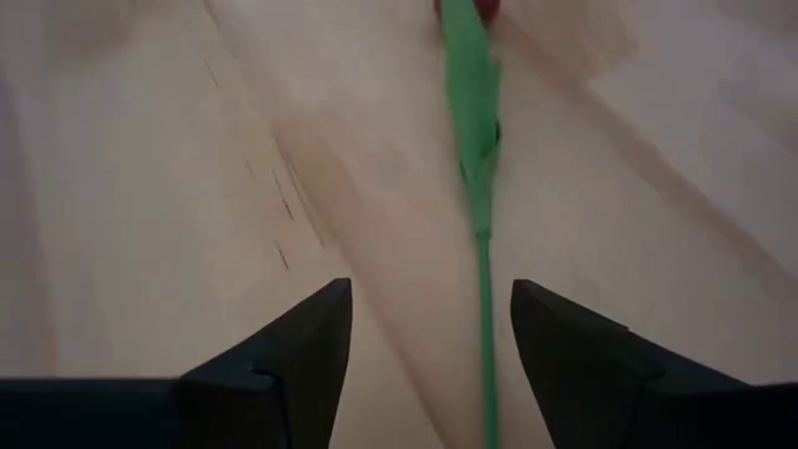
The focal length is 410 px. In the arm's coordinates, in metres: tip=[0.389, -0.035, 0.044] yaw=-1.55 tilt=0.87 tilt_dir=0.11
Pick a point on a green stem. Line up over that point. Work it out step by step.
Green stem: pixel (483, 237)
Spot straight below the gripper: (443, 336)
Gap right in the image: about 0.017 m
Gap up in the image: about 0.037 m
Image right, in the arm's axes = (cos(yaw), sin(yaw)) = (cos(-1.55), sin(-1.55)) = (0.021, -1.000)
Image up, in the arm's axes = (-sin(yaw), cos(yaw)) = (1.000, 0.021)
Move = gap right * image right + gap up * image up = 0.017 * (0.021, -1.000) + 0.037 * (1.000, 0.021) = (0.037, -0.016) m
New position = tip + move = (0.389, -0.035) + (0.037, -0.016) = (0.426, -0.051) m
Length of the move = sqrt(0.037^2 + (-0.016)^2) = 0.040 m
Lined up before moving (within 0.02 m)? 0.040 >= 0.02, so no
